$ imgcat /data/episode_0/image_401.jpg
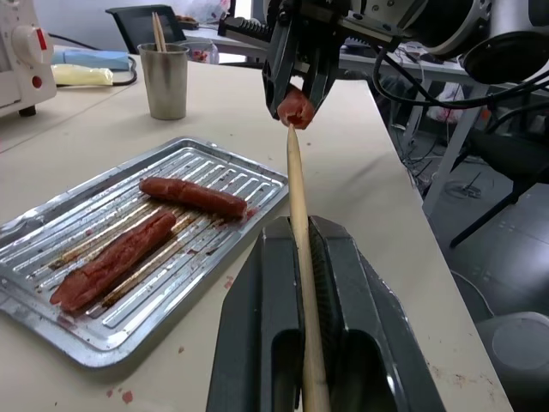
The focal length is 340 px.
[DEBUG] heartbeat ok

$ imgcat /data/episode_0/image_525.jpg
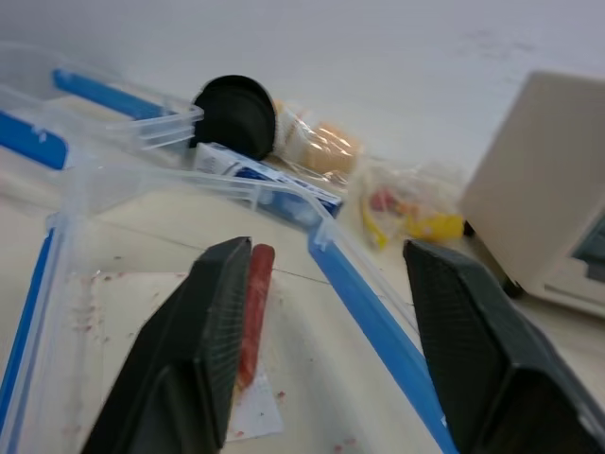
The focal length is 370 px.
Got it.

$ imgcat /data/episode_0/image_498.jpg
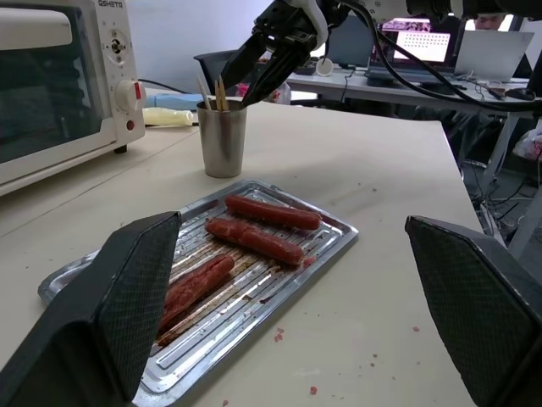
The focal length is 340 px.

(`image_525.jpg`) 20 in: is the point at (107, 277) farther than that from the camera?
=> no
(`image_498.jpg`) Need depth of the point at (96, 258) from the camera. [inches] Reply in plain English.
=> Roughly 2.7 in.
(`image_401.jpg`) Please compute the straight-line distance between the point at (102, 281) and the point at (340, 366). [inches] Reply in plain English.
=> About 7.2 in apart.
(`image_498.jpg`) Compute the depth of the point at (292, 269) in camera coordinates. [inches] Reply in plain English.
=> Maybe 11.0 in.
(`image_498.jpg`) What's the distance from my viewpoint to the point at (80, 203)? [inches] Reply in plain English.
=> The point at (80, 203) sits about 14.9 in away.
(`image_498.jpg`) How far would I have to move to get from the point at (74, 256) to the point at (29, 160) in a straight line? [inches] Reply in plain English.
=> roughly 5.8 in
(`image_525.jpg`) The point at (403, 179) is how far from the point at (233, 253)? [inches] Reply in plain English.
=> Roughly 15.0 in.
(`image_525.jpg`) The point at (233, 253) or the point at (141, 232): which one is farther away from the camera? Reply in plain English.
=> the point at (141, 232)
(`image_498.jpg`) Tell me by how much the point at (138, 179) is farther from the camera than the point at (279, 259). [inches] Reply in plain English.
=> Around 5.9 in, I think.
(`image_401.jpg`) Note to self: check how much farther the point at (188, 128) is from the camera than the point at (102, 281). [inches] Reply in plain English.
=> Depth difference is 10.2 in.
